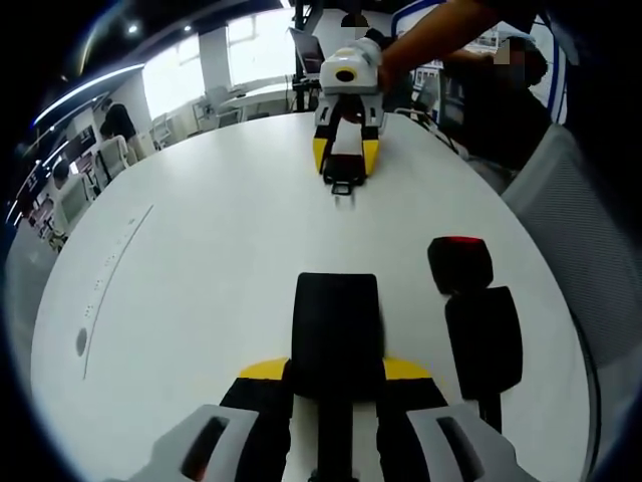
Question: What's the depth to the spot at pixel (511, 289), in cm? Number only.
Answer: 14.5

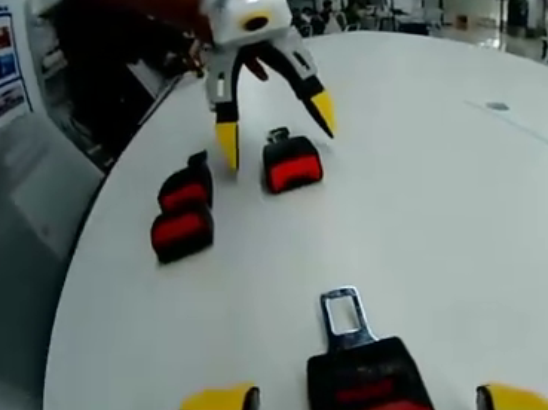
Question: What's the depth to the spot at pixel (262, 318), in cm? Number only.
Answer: 17.8

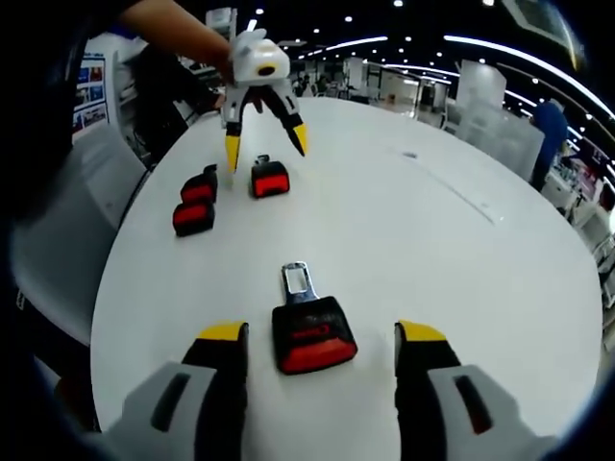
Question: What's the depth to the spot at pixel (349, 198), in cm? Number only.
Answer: 26.7

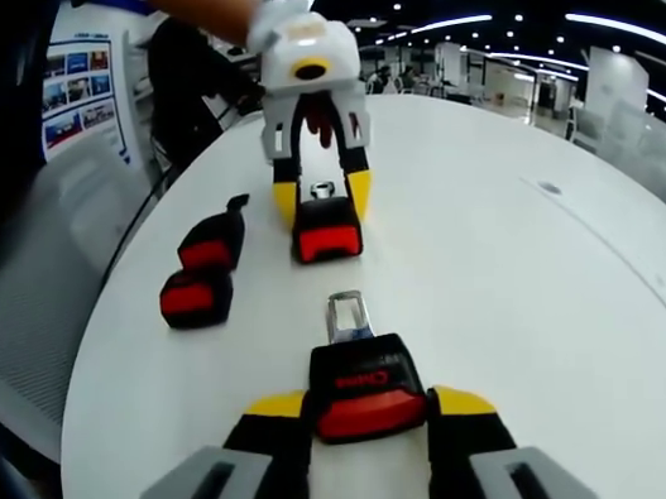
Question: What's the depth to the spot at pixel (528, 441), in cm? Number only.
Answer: 7.8

